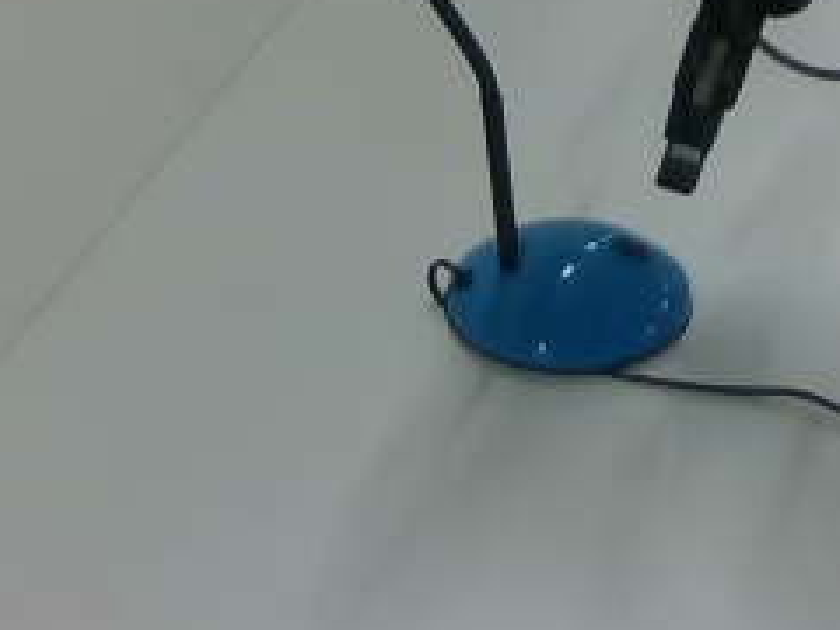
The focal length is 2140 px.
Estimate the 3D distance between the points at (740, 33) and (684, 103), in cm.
4.4
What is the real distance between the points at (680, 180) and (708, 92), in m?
0.09
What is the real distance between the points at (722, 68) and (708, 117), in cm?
2.7
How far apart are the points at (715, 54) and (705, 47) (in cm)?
0.7
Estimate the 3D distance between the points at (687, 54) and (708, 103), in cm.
4.6
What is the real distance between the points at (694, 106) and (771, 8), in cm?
6.1
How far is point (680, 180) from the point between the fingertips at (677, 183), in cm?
1.7
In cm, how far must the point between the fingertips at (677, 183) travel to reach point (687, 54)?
9.1
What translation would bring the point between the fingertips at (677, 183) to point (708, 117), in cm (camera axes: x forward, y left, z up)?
-9.4, -0.3, 2.8
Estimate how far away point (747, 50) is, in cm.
108.8
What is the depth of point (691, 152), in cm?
114.0
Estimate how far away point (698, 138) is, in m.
1.11
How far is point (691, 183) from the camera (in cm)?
115.6
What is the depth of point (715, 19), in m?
1.06
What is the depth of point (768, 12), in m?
1.06
